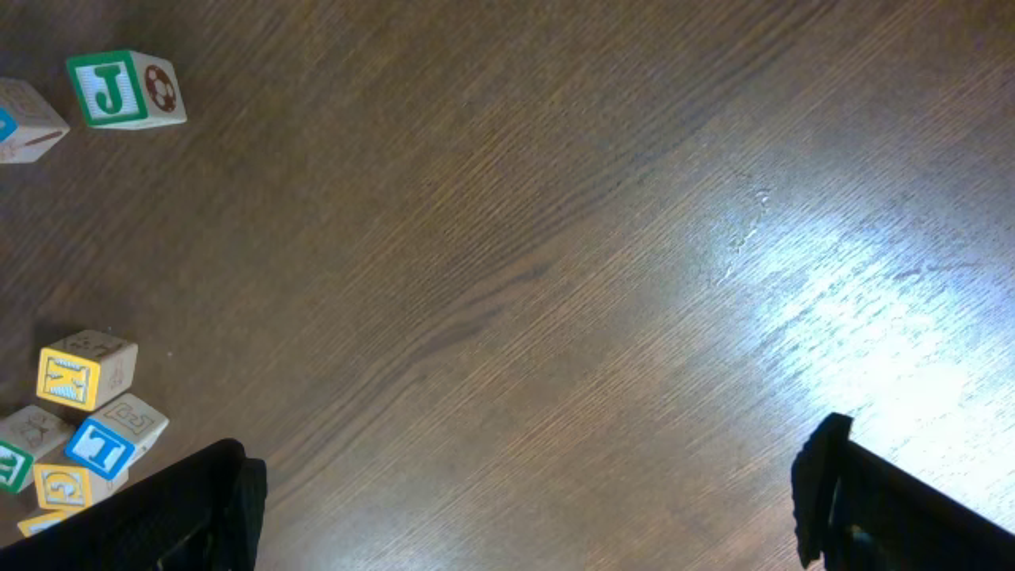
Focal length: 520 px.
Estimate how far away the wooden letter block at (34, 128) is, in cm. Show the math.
True span: about 3.5 cm
Opposite edges: (34, 91), (34, 160)
Span in the image = 160 - 91 = 69 px
Depth = focal length * true span / span in the image = 520 * 3.5 / 69 = 26.4 cm
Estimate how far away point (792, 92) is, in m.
0.265
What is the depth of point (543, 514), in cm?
33.1
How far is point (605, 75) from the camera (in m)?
0.263
